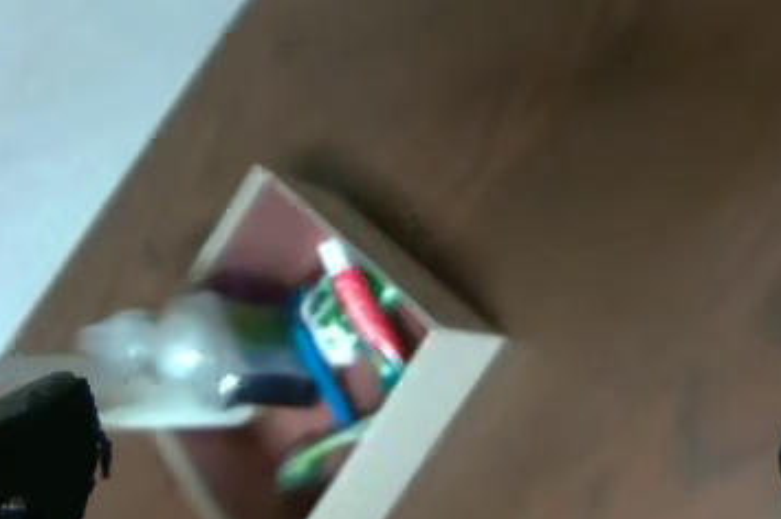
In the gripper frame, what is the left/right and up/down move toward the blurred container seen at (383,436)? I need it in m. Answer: left by 0.029 meters / down by 0.230 meters
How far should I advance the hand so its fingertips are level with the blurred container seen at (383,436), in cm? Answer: about 23.6 centimeters
